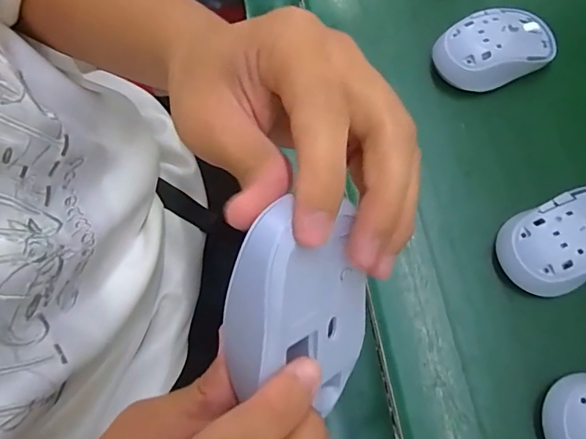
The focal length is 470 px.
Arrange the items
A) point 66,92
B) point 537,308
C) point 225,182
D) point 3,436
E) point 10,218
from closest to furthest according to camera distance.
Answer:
point 3,436 < point 10,218 < point 537,308 < point 66,92 < point 225,182

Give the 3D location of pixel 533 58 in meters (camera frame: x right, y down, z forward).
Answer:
(0.195, -0.130, 0.368)

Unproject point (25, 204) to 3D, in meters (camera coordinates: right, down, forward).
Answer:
(-0.163, -0.009, 0.300)

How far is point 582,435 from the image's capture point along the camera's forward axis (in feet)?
0.876

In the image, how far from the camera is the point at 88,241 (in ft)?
1.090

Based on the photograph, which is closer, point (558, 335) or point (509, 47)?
point (558, 335)

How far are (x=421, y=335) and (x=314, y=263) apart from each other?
7.69 inches

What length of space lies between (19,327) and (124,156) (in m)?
0.174

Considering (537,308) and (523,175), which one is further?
(523,175)

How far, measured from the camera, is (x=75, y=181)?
0.345 meters

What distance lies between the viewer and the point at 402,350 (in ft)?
1.063

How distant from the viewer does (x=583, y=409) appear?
27.3 cm

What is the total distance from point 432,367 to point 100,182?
0.284 m

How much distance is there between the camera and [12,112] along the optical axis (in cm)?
27.0

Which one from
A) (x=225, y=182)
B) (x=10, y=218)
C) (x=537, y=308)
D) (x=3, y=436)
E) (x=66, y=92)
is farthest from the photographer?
(x=225, y=182)

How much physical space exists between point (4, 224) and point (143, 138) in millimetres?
191

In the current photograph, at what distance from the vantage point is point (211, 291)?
1.491ft

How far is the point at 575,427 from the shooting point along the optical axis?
0.887 ft

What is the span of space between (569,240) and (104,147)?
354 mm

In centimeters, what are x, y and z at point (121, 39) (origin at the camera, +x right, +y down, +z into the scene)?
(-9.5, -10.0, 27.0)

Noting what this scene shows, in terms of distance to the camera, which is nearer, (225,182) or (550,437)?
(550,437)

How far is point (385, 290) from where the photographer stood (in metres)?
0.334

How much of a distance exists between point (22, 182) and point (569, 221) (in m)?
0.355
